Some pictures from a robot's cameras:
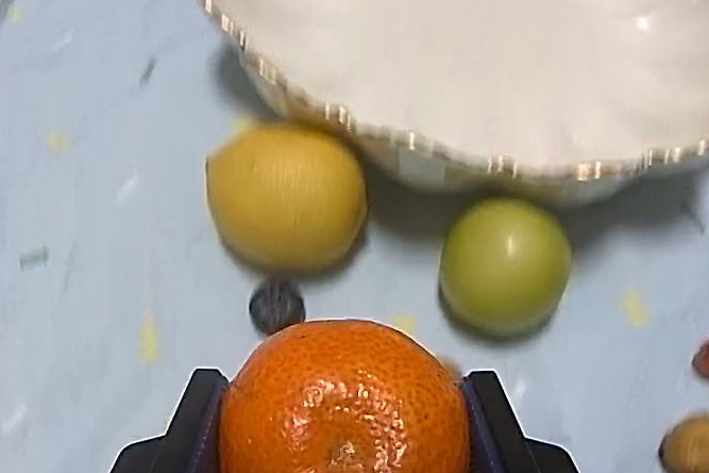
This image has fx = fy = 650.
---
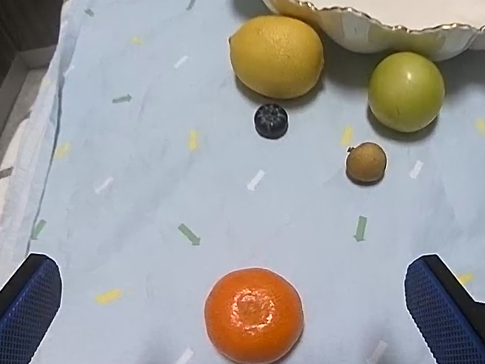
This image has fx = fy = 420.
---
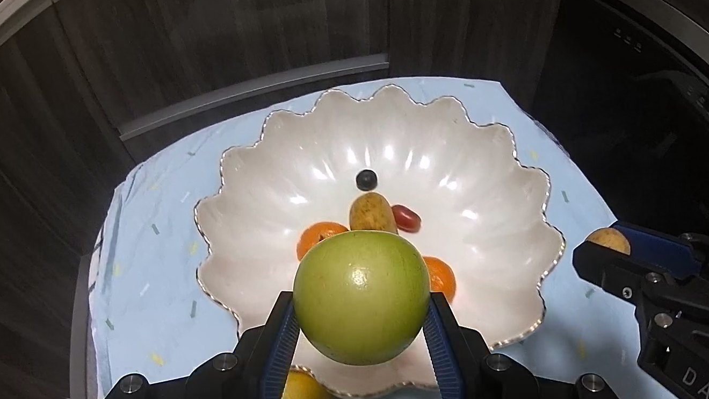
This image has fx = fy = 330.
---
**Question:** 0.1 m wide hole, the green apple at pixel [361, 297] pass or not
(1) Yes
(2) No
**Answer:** 1

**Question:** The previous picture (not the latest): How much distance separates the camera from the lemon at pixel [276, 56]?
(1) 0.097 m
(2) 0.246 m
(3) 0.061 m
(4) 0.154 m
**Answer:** 2

